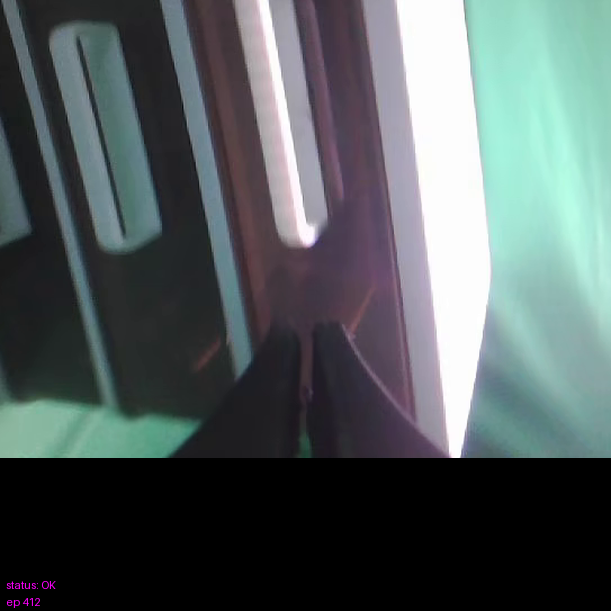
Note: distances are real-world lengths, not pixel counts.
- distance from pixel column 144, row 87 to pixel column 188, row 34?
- Roughly 3.8 cm in a straight line.
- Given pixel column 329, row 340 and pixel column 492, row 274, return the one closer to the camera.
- Closer: pixel column 329, row 340
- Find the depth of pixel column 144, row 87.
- Maybe 26.1 cm.
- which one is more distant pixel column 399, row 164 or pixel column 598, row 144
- Pixel column 598, row 144, I'd say.
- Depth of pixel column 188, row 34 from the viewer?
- Close to 24.0 cm.
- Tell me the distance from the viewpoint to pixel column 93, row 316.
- About 31.6 cm.
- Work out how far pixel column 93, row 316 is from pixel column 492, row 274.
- Around 29.3 cm.
